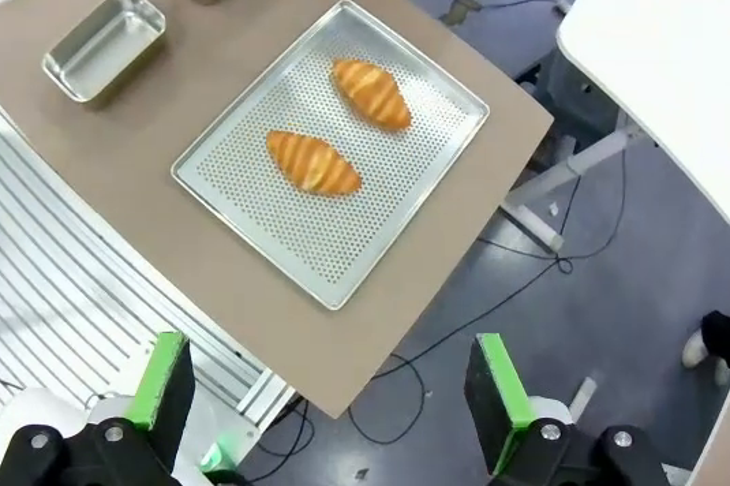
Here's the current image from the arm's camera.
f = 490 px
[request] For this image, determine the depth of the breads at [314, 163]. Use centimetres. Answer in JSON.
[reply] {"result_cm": 66.2}
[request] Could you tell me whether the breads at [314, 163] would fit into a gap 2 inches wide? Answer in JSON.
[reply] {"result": false}
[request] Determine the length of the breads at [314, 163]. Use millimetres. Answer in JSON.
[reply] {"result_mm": 125}
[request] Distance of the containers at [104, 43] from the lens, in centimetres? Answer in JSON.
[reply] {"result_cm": 71.1}
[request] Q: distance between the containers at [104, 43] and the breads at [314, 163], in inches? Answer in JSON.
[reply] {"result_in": 15.8}
